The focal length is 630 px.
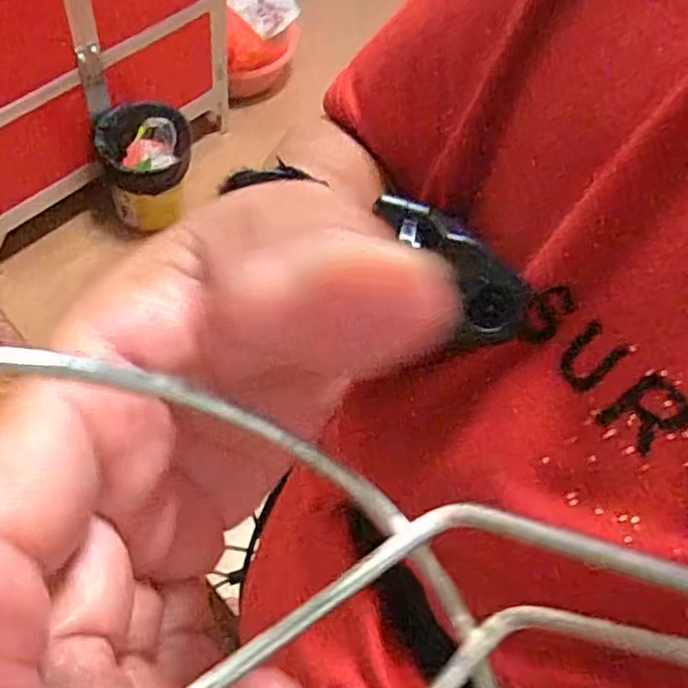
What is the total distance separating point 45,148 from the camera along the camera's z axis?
4.318 ft

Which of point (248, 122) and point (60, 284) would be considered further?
point (248, 122)

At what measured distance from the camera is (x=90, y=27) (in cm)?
123.9

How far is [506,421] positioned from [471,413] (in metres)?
0.010

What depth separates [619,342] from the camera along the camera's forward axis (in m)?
0.179

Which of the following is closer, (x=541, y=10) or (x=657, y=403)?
(x=657, y=403)

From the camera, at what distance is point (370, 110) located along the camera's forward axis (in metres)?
0.288

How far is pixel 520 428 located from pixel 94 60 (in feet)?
4.561

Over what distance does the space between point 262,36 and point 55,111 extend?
68.0 cm

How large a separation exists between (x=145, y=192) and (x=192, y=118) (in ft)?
1.103

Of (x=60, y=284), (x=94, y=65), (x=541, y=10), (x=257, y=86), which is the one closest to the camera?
(x=541, y=10)

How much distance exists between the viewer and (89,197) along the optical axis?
1.489 metres

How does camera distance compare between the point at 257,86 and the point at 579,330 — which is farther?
the point at 257,86

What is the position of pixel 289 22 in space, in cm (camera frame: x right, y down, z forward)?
(-18.5, -87.7, 184.4)

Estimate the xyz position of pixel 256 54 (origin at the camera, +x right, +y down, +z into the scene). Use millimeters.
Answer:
(-263, -761, 1748)

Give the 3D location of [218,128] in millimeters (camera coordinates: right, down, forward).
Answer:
(-370, -582, 1755)

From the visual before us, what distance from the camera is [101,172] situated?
1473mm

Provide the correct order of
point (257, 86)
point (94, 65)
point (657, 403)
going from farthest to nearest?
point (257, 86) > point (94, 65) > point (657, 403)

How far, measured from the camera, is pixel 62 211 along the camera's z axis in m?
1.449

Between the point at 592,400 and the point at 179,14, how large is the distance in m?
1.518

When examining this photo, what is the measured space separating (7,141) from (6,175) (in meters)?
0.075

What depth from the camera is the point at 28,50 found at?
1167 millimetres

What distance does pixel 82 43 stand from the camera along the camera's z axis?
1.249m
